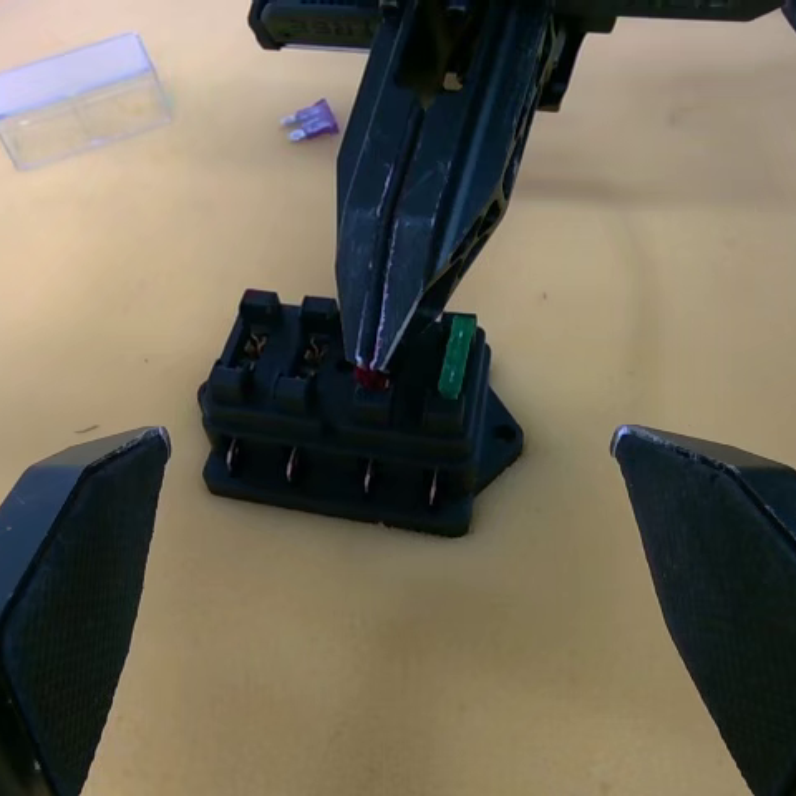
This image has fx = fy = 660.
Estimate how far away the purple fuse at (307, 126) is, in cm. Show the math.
Physical size: about 2.1 cm
Endpoints: (287, 137), (334, 113)
Size in the image = sqrt((334 - 287)^2 + (137 - 113)^2) = 53 px
Distance = focal length * physical size / size in the image = 660 * 2.1 / 53 = 26.2 cm
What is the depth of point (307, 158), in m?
0.25
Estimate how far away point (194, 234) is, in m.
0.23
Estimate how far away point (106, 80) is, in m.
0.25
